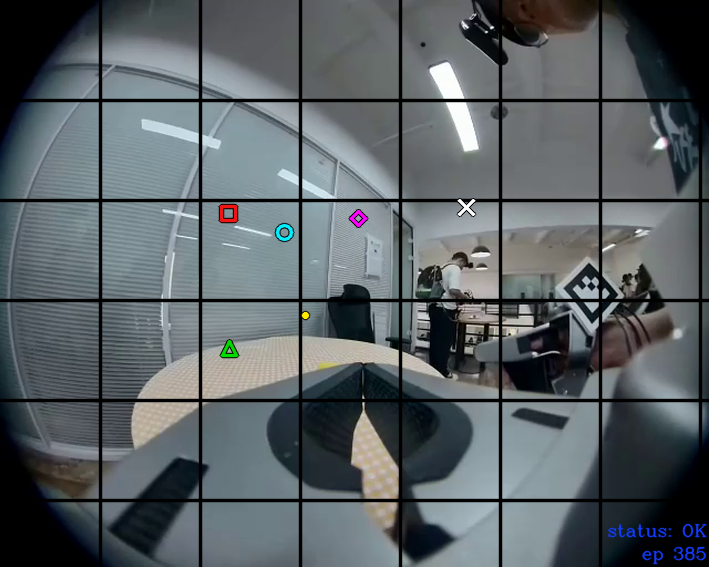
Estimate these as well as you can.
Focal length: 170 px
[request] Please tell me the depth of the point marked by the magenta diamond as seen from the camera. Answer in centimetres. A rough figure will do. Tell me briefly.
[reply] 174 cm, roughly.
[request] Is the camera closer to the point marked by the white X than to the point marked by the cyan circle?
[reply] Nope.
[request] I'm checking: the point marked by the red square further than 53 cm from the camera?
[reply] Yep.
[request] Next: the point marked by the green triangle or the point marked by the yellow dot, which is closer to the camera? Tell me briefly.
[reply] Going with the point marked by the green triangle.
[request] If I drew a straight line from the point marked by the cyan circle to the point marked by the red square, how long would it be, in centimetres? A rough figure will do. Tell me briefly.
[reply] It's about 38 cm.
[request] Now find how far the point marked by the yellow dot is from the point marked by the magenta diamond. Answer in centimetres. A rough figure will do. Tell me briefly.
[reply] The distance is about 114 cm.
